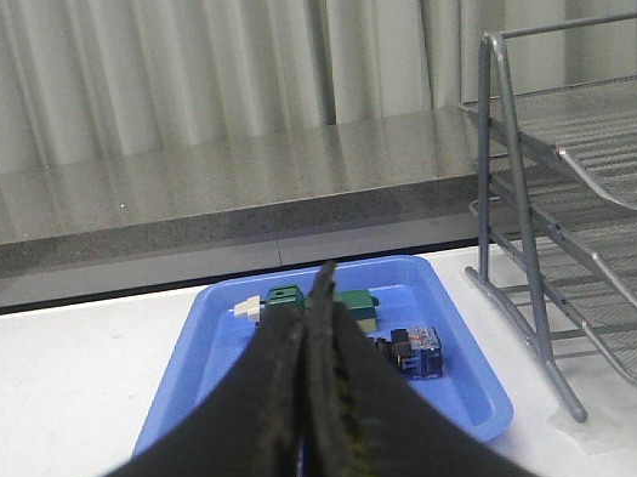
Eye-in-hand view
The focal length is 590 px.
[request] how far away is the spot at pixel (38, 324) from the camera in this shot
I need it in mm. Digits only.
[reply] 734
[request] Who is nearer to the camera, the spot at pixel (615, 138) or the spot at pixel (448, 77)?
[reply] spot at pixel (615, 138)
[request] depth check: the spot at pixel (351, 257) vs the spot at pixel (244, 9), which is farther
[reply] spot at pixel (244, 9)
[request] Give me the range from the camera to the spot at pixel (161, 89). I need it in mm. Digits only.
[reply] 1275
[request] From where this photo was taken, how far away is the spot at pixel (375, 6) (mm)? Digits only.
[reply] 1211
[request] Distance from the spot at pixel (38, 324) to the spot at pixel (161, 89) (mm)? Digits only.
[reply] 691
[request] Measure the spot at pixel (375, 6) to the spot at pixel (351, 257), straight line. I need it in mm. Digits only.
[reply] 665
